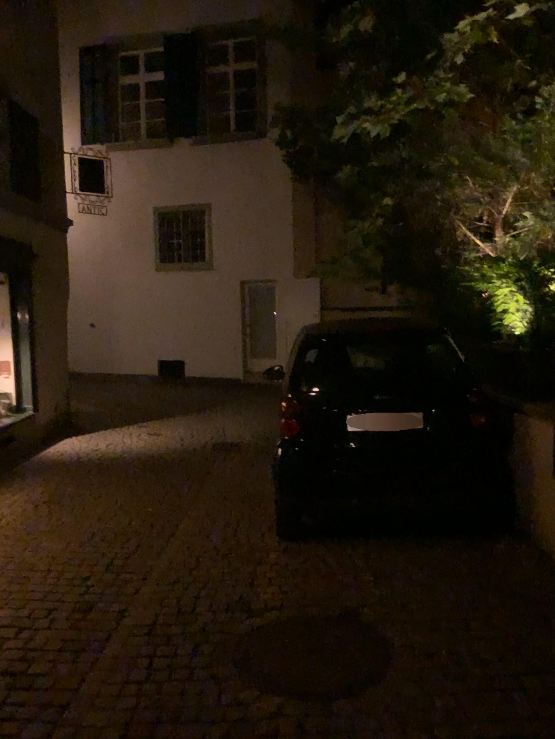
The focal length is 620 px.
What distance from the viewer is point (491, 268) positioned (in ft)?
14.8

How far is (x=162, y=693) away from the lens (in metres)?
2.61

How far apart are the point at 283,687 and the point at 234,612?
738 millimetres

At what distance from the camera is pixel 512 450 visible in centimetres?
448

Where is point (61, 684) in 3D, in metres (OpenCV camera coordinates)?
(-0.94, 1.42, 2.69)

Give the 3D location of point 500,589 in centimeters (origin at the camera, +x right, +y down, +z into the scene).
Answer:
(123, 125, 338)

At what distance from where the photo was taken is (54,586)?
12.0 ft

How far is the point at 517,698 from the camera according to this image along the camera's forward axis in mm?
2445

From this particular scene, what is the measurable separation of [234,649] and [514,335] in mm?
3010

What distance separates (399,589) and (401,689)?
0.93 metres

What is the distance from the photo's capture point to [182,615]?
10.8 feet

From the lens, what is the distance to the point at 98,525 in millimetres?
4703

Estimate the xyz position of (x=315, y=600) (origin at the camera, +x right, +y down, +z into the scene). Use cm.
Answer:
(21, 132, 339)

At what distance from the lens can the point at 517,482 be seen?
434 centimetres

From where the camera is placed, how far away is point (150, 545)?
430 centimetres
